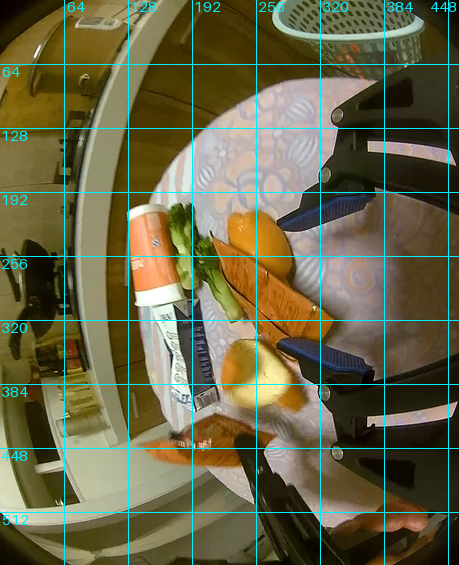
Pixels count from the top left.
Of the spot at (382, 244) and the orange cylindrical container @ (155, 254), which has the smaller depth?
spot at (382, 244)
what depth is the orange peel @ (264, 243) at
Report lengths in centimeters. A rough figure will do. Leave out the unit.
15
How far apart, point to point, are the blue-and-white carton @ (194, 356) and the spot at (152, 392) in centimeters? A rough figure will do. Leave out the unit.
48
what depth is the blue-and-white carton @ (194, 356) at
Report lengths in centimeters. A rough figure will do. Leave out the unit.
23
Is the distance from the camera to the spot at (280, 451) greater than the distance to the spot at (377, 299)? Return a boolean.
True
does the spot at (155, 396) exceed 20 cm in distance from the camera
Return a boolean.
True
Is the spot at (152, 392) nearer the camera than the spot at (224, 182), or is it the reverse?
spot at (224, 182)
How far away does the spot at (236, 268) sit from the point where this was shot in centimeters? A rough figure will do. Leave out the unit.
15
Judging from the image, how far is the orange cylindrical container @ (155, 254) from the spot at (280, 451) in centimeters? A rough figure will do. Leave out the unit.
27
